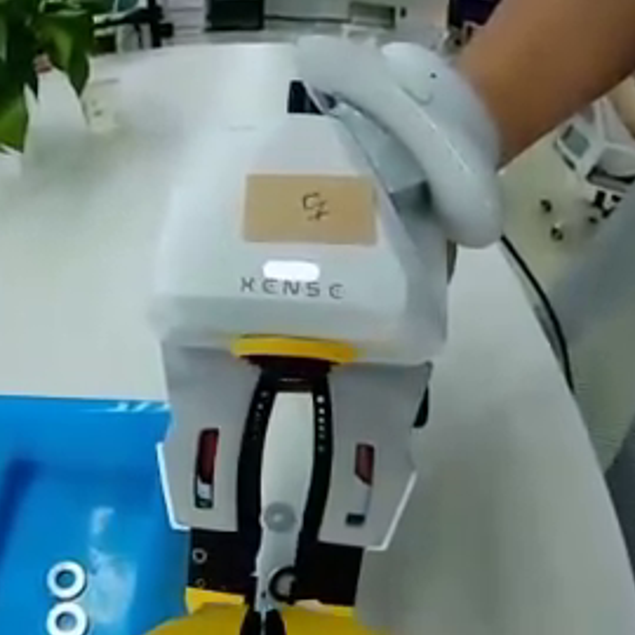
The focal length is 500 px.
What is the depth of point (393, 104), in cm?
9.2
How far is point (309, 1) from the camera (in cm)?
443.0
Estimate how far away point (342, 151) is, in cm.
9.5
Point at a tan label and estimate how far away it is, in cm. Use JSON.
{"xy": [288, 205], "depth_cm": 9.2}
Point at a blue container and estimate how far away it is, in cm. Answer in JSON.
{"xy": [43, 480], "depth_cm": 25.5}
